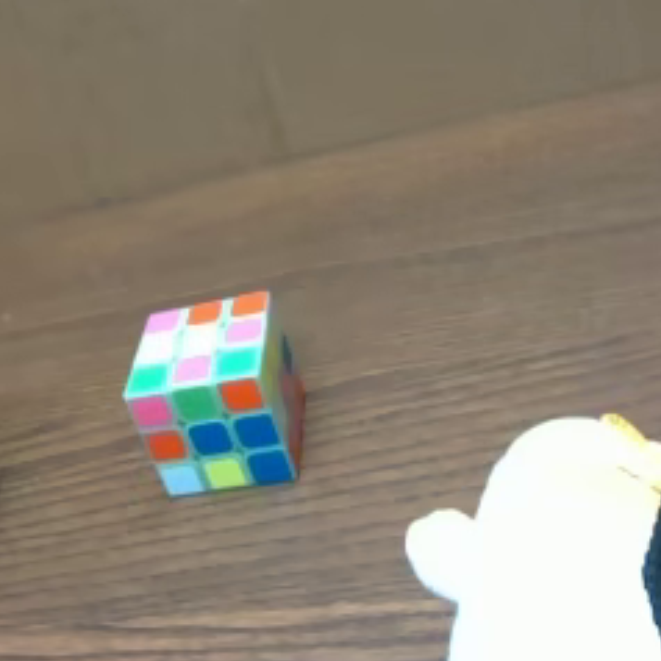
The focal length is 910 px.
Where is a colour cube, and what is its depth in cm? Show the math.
Location: (212, 392)
Edges: (195, 307), (232, 486)
Size in pixels = sqrt((232 - 195)^2 + (486 - 307)^2) = 183 px
True size ≈ 7.4 cm
Distance = focal length * true size / size in pixels = 910 * 7.4 / 183 = 36.8 cm
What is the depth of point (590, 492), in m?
0.231
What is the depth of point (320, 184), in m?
0.588
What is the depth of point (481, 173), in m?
0.532
